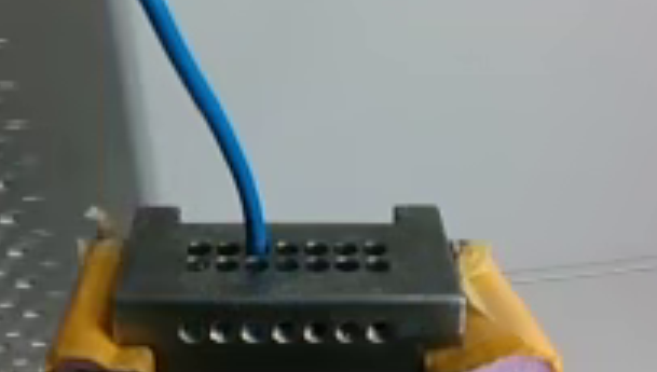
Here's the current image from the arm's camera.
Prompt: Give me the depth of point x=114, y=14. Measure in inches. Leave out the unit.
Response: 15.4

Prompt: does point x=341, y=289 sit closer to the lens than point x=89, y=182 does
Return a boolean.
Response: True

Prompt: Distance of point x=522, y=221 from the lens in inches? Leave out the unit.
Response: 54.1

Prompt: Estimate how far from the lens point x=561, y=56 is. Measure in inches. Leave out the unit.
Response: 48.3

